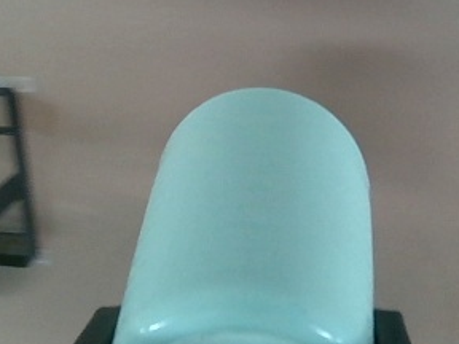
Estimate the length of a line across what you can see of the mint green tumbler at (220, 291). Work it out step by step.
True size: about 5.7 cm
Opposite edges: (126, 291), (372, 291)
Size in pixels = 372 - 126 = 246 px
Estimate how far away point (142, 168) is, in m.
0.422
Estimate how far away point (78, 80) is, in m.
0.403
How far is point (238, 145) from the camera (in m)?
0.173
